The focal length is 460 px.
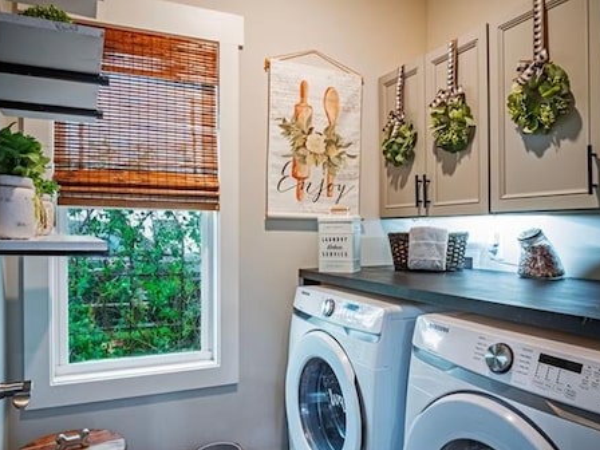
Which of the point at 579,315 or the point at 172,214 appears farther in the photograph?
the point at 172,214

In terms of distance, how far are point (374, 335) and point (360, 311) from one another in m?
0.12

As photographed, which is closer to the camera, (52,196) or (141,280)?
(52,196)

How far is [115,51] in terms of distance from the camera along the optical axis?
2.02m

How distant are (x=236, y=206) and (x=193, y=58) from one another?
2.30ft

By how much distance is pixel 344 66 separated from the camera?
2.48m

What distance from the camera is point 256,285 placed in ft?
7.46

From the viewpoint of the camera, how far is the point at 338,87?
2.45 meters

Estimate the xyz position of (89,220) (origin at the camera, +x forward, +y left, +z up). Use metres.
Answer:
(2.05, 0.92, 0.02)

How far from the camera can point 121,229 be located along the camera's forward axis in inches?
83.2

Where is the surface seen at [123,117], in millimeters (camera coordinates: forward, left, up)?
(2023, 757, 462)

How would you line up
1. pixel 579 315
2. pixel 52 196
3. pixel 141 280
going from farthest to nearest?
1. pixel 141 280
2. pixel 52 196
3. pixel 579 315

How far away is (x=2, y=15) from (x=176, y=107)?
3.41ft

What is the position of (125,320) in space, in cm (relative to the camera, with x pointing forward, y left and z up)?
(212, 80, -44)

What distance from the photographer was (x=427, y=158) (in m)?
2.20

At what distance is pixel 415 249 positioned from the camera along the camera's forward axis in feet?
7.20

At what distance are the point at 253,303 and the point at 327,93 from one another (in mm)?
1140

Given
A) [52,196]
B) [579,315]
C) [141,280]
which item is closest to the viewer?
[579,315]

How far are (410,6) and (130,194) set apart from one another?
1878 mm

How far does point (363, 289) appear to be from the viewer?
5.86 feet

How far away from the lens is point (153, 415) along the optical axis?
2059 millimetres

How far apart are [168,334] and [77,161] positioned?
34.2 inches
